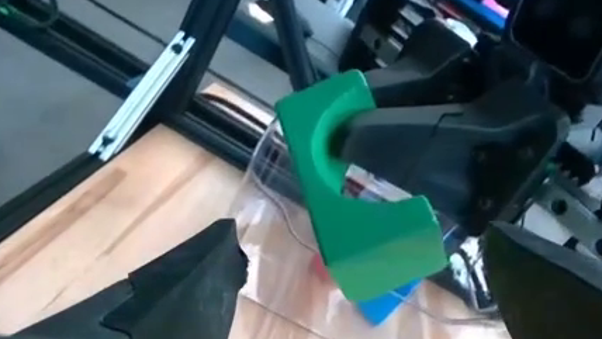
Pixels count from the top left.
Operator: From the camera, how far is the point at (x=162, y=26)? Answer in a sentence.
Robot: The distance between the lens and the point at (x=162, y=26) is 2.817 meters.
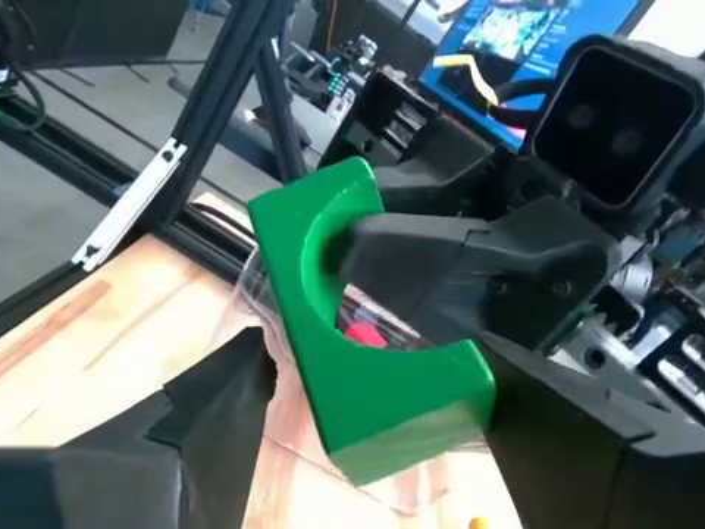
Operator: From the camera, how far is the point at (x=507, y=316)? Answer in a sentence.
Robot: The distance between the lens and the point at (x=507, y=316) is 0.151 meters.
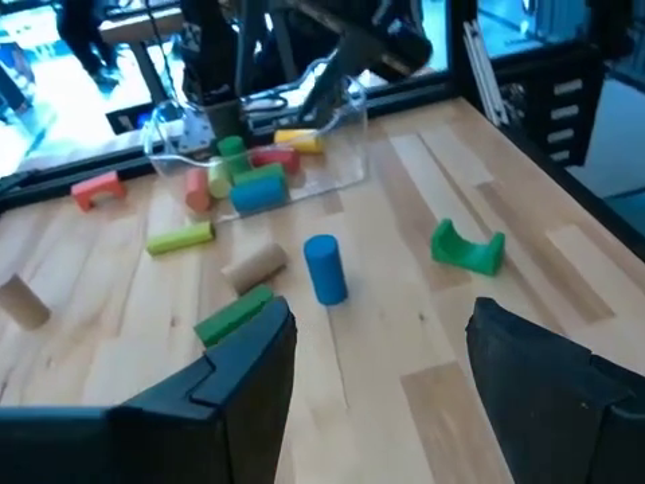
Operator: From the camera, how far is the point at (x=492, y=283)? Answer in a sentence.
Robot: The distance between the lens and the point at (x=492, y=283) is 0.375 meters.
